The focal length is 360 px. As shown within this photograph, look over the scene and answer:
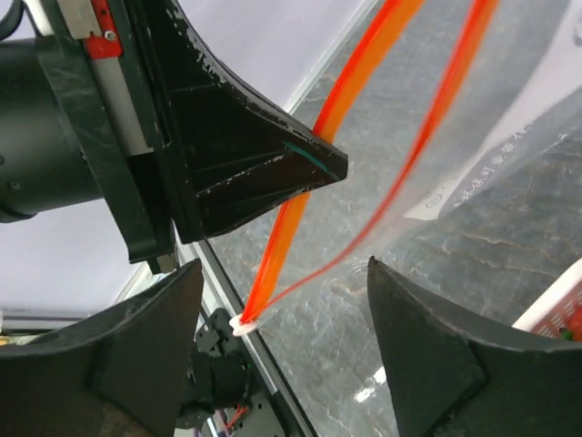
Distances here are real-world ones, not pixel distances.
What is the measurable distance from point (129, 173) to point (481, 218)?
0.332m

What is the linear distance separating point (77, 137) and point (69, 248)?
57.4 cm

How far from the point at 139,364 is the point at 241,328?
14.1 centimetres

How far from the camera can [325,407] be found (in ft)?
1.289

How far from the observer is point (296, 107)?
0.536m

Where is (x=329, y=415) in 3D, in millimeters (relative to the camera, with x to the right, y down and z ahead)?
(44, 215, 387)

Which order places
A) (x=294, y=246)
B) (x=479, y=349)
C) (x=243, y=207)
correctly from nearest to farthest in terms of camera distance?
1. (x=479, y=349)
2. (x=243, y=207)
3. (x=294, y=246)

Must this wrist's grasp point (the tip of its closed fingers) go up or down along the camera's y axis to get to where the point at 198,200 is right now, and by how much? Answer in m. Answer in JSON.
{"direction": "up", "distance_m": 0.028}

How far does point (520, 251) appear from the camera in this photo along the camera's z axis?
0.317m

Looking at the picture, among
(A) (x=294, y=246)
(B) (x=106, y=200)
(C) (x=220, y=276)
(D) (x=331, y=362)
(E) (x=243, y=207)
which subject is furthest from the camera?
(C) (x=220, y=276)

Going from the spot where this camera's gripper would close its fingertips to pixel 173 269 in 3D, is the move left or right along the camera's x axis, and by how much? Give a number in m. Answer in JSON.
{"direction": "left", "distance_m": 0.041}

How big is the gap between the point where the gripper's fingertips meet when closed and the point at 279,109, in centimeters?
6.8

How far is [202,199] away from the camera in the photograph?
14.4 cm

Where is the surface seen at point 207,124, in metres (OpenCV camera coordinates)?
(-0.030, -0.034, 0.129)

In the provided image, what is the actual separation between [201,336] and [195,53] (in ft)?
1.591

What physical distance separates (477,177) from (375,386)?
0.237 metres

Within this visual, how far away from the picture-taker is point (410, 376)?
0.099m

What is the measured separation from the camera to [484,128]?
0.359m

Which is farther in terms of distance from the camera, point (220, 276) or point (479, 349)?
point (220, 276)

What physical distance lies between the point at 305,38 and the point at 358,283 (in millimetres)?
392

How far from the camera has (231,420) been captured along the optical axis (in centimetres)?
45.4

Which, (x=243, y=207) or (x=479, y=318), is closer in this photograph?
(x=479, y=318)

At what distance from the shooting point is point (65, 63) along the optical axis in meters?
0.088

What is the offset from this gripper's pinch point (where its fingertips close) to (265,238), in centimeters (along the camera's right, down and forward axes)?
(-3.3, 0.6, 36.1)

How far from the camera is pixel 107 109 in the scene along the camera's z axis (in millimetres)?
99

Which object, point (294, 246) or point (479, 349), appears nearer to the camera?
point (479, 349)

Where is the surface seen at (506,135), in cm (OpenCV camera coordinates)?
(21.3, -8.2, 34.5)
